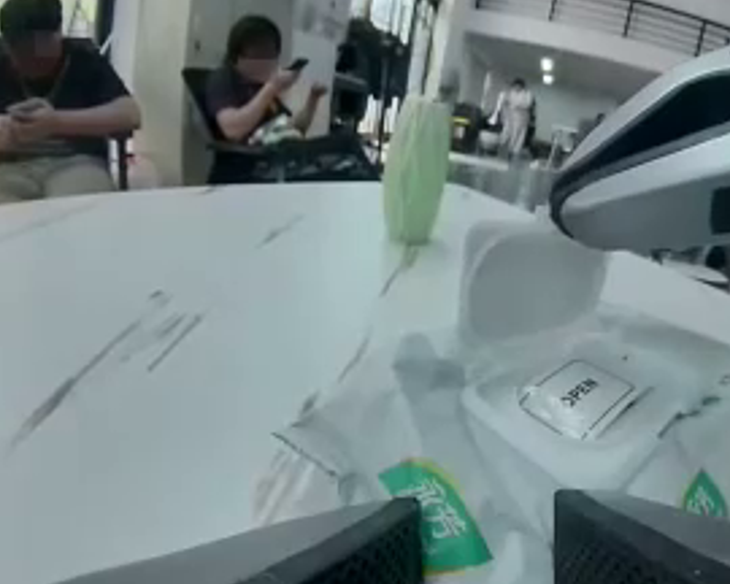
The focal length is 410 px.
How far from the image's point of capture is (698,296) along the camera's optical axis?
0.326 meters

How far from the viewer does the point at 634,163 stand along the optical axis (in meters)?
0.113

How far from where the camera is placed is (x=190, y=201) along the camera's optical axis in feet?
1.453

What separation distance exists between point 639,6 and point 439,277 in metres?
6.362

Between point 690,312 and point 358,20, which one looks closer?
point 690,312

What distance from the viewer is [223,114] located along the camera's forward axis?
171.3 centimetres

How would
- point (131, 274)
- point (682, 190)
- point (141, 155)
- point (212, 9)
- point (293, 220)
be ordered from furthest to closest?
point (141, 155) → point (212, 9) → point (293, 220) → point (131, 274) → point (682, 190)

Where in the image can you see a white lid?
(533, 285)

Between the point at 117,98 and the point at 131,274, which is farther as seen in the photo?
the point at 117,98

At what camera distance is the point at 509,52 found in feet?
16.327

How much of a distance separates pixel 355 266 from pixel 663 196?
0.785ft

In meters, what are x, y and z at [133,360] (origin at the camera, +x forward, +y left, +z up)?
(0.193, 0.112, -0.032)

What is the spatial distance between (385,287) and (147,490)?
7.71 inches

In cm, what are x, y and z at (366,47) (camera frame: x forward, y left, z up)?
(384.4, 8.3, 247.7)

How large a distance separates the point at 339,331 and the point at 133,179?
7.848 feet

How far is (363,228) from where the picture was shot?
412mm

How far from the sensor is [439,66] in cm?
537.3

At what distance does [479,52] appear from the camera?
5.143m
